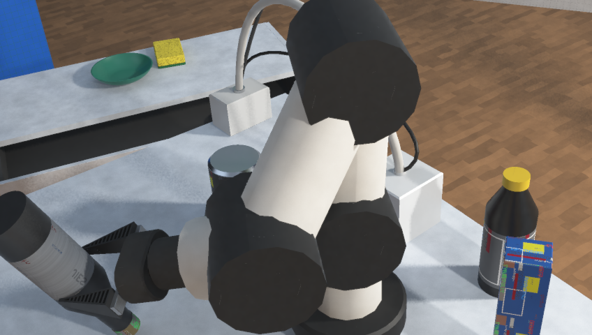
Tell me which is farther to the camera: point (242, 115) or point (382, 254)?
point (242, 115)

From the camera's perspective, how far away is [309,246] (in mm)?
673

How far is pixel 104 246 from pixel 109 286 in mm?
50

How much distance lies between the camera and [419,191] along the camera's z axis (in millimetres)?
968

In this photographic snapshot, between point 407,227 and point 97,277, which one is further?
point 407,227

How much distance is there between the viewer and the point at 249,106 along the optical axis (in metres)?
1.246

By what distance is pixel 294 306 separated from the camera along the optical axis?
2.255ft

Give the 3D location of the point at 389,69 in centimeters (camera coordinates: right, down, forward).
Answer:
(8.2, -8.6, 65.2)

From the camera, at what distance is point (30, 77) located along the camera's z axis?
1943mm

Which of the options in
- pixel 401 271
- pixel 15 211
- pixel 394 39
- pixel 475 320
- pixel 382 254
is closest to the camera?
pixel 394 39

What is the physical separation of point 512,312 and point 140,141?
1.281 metres

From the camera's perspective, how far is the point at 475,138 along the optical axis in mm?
2551

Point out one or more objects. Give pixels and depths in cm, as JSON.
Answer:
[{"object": "bottle", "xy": [53, 257], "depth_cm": 75.6}]

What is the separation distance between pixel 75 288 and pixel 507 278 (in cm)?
44.2

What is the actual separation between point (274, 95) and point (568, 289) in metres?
1.194

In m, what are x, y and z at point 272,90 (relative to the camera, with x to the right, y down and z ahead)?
(-0.063, -0.209, 2.017)

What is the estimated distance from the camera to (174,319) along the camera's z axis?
3.005 feet

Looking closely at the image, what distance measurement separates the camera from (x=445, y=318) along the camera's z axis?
0.891m
